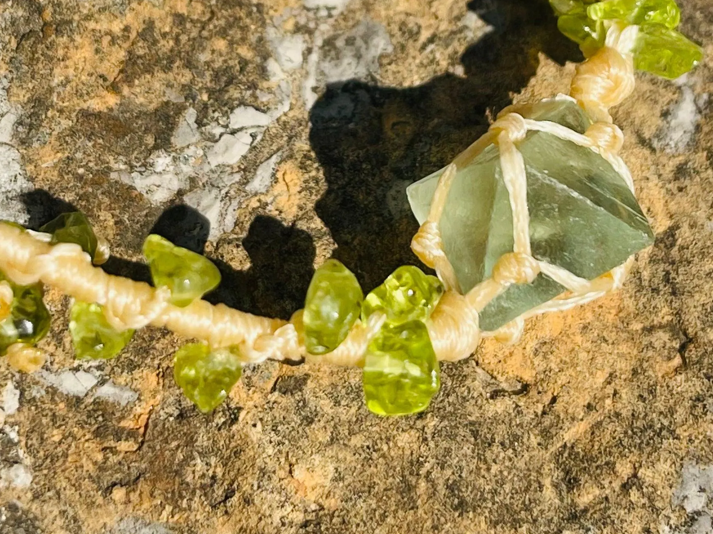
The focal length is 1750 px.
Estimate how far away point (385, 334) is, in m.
0.124
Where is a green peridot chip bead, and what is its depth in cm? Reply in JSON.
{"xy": [638, 10], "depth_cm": 13.6}
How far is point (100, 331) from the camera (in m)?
0.124
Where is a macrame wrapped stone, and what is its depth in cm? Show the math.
Pixel: (556, 212)
Edges: (443, 242), (628, 185)
Size in pixels = √((628 - 443)² + (242 - 185)²) = 194 px
Actual size ≈ 1.4 cm
Depth = focal length × actual size / size in pixels = 1750 × 1.4 / 194 = 12.6 cm
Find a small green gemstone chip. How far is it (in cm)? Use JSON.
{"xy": [330, 307], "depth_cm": 12.3}
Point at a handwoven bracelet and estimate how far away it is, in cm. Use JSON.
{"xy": [464, 212], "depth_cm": 12.9}
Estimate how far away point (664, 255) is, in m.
0.132
